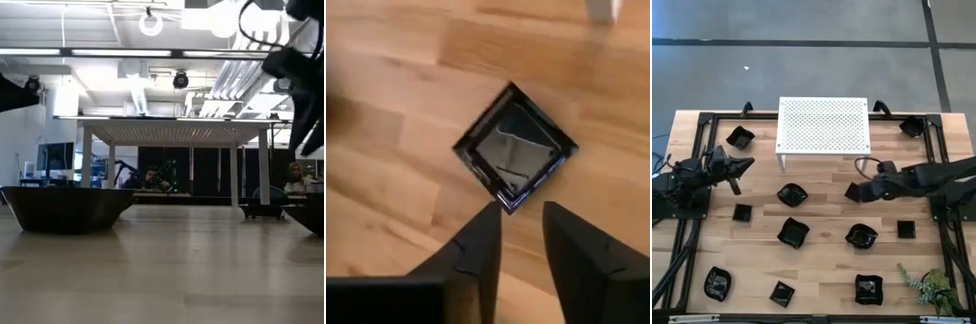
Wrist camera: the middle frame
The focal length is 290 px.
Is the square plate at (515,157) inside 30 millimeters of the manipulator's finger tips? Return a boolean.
false
